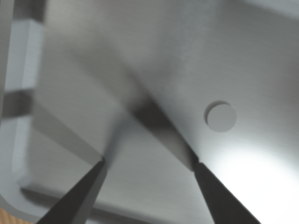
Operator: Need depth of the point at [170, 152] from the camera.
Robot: Roughly 11.8 centimetres.
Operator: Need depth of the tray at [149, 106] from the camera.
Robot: Roughly 11.1 centimetres.
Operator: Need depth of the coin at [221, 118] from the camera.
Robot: Roughly 11.0 centimetres.
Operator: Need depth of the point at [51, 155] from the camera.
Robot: Roughly 12.1 centimetres.
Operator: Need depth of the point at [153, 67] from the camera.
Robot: Roughly 10.6 centimetres.
